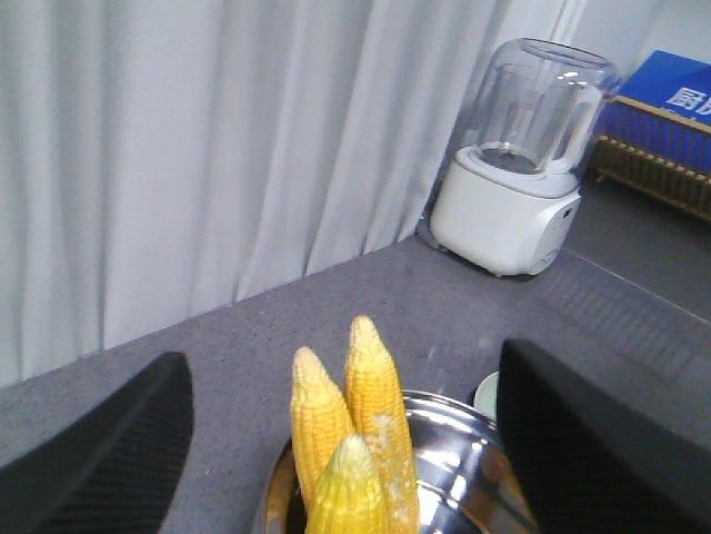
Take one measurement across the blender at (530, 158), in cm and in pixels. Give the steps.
Actual size ≈ 20.1 cm
Endpoints: (469, 134), (577, 177)
Size in pixels = √((577 - 469)² + (177 - 134)²) = 116 px
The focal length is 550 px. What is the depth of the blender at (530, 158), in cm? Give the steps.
Depth = focal length × actual size / size in pixels = 550 × 20.1 / 116 = 95.3 cm
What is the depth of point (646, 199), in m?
1.471
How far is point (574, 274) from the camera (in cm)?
102.7
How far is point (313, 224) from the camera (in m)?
0.808
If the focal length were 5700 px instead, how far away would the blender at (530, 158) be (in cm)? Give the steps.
Depth = focal length × actual size / size in pixels = 5700 × 20.1 / 116 = 987.7 cm
